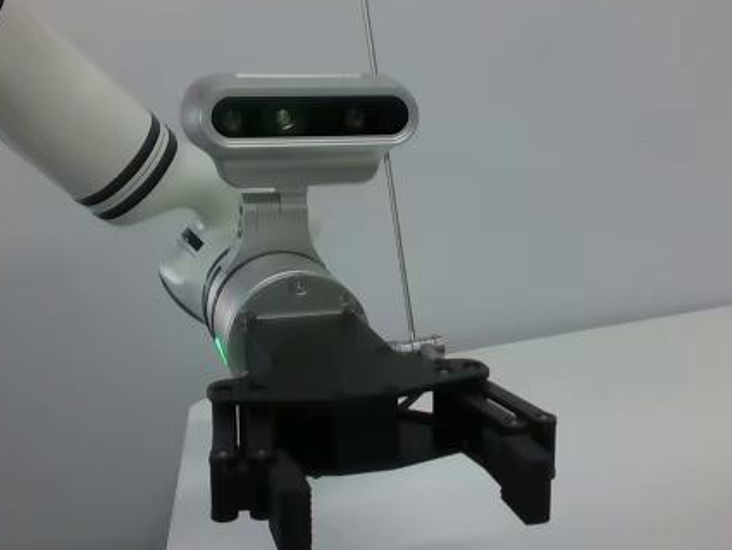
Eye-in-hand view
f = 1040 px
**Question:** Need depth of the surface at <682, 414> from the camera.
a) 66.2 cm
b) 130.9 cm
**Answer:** a) 66.2 cm

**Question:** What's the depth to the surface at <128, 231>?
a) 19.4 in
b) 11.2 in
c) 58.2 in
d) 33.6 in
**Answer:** d) 33.6 in

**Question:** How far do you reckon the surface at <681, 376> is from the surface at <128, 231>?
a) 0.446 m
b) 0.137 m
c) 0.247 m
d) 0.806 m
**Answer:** a) 0.446 m

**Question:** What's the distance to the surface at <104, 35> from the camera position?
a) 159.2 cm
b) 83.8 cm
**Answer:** b) 83.8 cm

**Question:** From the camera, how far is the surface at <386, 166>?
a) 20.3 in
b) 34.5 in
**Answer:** b) 34.5 in

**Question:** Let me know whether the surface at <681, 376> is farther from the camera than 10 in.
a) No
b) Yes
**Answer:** b) Yes

